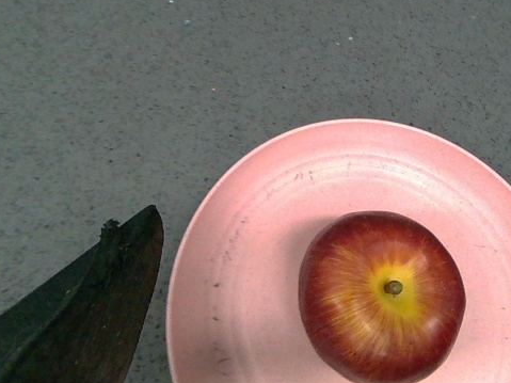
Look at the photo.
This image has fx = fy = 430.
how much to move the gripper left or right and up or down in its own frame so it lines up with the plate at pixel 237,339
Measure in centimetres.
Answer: left: 4.3 cm, down: 14.1 cm
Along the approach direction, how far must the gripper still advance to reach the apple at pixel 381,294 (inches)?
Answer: ~1.9 in
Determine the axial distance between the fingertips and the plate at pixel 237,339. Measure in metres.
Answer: ~0.070 m
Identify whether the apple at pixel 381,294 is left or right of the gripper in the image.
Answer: right
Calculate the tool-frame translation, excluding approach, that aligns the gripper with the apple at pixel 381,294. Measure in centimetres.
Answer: right: 2.7 cm, down: 8.1 cm
